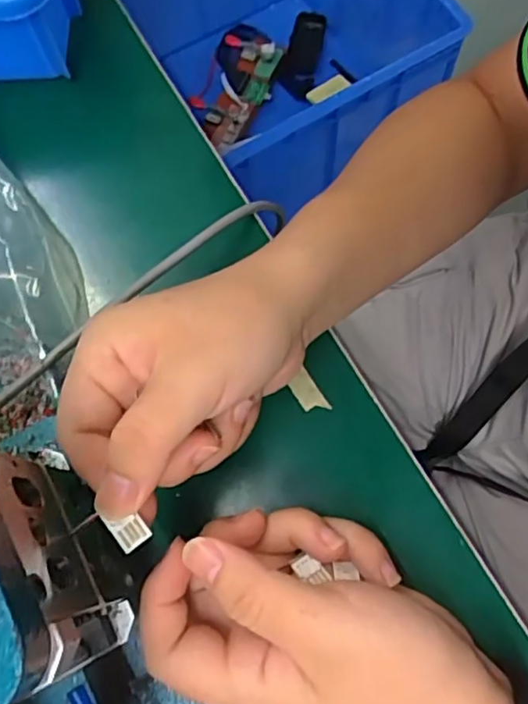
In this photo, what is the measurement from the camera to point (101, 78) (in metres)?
0.402

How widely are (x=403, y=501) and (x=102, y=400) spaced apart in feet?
0.522

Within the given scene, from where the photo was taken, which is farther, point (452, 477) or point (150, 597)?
point (452, 477)

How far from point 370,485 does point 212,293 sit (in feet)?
0.443

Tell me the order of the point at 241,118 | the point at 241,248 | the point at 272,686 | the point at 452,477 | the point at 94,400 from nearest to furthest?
the point at 272,686 < the point at 94,400 < the point at 241,248 < the point at 452,477 < the point at 241,118

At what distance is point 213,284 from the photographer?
0.843 feet

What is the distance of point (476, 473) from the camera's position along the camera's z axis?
54.2 centimetres

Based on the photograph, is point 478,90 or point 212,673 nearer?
point 212,673

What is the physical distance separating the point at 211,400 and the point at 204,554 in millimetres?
58

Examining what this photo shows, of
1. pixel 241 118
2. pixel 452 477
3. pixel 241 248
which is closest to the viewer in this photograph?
pixel 241 248

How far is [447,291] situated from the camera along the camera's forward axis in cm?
50.2

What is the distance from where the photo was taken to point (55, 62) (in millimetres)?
373

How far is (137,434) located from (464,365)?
370 mm

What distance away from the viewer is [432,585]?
0.962 feet

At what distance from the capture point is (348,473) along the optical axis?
0.316 metres

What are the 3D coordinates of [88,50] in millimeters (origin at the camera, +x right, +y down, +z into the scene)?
(-115, -198, 411)

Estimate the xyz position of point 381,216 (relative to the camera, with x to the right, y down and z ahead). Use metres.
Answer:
(0.062, -0.071, 0.322)

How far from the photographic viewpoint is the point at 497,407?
49.8cm

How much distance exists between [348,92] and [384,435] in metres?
0.546

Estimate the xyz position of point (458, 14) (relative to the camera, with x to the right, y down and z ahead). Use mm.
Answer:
(238, -411, 741)

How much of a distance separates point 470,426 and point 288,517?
30.4 centimetres

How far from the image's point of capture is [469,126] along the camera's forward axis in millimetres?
353
